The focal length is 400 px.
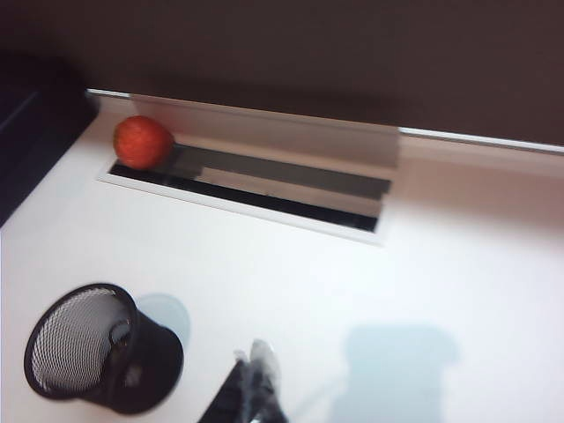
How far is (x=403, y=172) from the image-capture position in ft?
1.49

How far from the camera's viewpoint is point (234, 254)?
0.44 m

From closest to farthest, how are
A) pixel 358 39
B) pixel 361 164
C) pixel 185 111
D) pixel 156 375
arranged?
pixel 156 375
pixel 358 39
pixel 361 164
pixel 185 111

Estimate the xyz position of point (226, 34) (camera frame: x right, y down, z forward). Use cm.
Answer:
(-6.5, -19.0, 43.6)

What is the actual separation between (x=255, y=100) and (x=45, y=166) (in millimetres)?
319

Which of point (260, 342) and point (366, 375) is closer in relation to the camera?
point (366, 375)

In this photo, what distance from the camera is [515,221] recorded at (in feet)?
1.29

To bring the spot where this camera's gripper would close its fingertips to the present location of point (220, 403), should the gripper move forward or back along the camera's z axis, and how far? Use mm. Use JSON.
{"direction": "back", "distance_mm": 17}

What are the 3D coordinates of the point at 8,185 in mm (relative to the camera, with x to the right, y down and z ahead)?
(-366, -33, 529)

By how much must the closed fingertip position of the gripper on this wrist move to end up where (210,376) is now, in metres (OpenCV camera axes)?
(-0.061, 0.115, 0.273)

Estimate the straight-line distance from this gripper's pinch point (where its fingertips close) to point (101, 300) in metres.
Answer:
0.29

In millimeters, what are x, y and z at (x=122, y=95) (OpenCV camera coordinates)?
(-264, -184, 648)

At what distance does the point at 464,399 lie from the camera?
0.32 m

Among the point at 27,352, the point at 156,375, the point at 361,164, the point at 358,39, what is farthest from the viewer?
the point at 361,164

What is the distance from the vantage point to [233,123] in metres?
0.51

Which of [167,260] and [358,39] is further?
[167,260]

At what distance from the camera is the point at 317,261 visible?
0.41m

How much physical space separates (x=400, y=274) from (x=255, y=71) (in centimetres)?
28.0

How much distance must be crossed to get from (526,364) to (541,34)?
263 mm

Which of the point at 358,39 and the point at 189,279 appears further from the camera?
the point at 189,279

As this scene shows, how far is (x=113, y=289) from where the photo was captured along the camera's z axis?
1.069 ft

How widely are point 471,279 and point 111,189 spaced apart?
445 millimetres

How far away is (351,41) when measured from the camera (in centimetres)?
38.7

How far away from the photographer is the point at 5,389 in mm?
403

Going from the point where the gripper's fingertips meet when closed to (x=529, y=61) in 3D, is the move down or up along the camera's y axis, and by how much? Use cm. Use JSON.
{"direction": "up", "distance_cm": 16.3}

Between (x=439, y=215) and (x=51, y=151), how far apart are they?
52.7 cm

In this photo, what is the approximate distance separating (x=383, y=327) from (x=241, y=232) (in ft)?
0.61
